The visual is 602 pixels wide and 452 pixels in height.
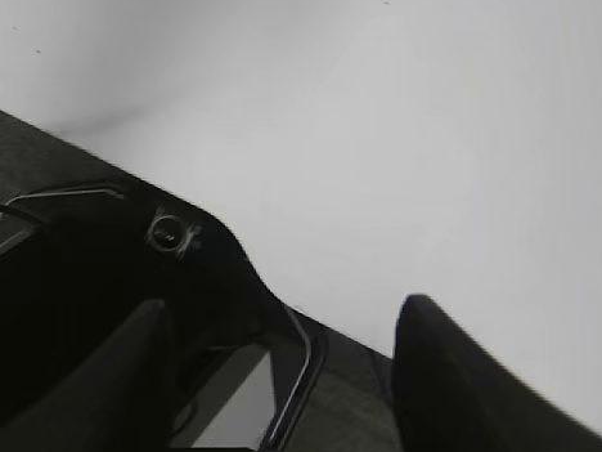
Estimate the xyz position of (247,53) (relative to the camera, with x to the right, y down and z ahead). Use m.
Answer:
(-0.028, -0.090, 0.329)

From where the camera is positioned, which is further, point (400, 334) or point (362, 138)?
point (362, 138)

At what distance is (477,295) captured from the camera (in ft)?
1.001

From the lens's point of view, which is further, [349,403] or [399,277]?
[349,403]

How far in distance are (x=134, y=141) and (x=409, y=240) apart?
0.520 feet

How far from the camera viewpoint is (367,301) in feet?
1.024

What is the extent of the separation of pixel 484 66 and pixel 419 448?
0.795 ft

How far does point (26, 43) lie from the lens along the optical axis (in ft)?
1.183

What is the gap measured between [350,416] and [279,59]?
2.982 ft

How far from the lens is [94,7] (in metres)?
0.348

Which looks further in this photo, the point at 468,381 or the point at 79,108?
the point at 79,108

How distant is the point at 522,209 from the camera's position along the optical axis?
0.997ft

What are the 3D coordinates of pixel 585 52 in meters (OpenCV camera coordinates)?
(0.133, -0.081, 0.299)

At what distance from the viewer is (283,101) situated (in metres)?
0.325

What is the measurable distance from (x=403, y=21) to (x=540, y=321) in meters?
0.159

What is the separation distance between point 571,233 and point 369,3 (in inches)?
5.86

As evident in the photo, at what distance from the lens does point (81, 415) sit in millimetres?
80

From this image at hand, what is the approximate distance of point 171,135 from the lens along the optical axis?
339 mm

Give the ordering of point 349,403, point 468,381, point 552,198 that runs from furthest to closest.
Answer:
point 349,403 > point 552,198 > point 468,381

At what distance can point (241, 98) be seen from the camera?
1.082 ft

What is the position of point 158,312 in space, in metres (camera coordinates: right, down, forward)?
(-0.025, 0.015, 0.112)

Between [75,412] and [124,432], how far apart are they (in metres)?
0.010

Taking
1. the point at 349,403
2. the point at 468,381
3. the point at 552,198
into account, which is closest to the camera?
the point at 468,381
